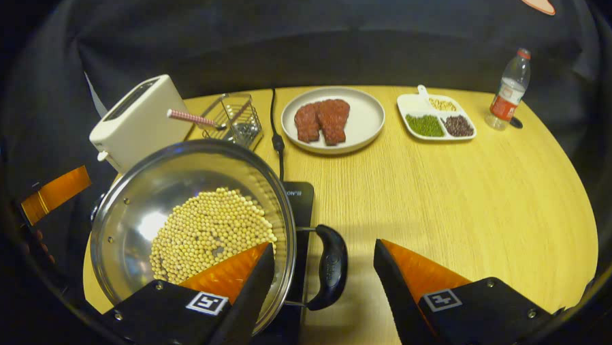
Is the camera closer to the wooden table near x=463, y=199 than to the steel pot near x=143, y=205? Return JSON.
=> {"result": false}
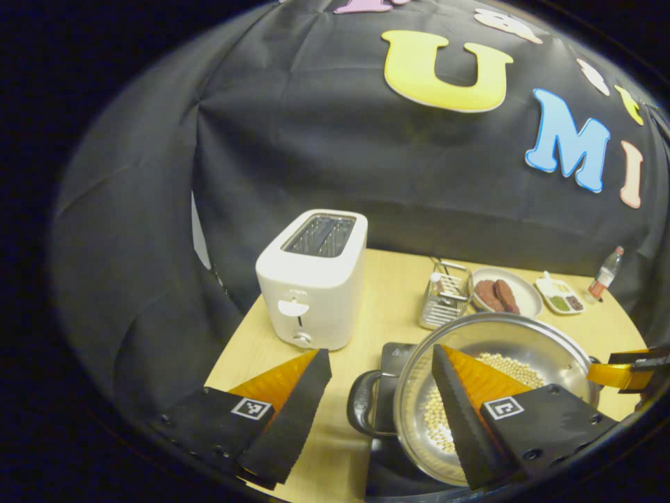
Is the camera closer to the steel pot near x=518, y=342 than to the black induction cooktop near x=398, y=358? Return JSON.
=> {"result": true}
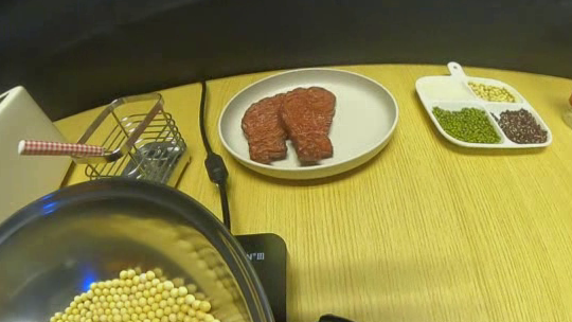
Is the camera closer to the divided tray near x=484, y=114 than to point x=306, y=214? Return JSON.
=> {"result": false}
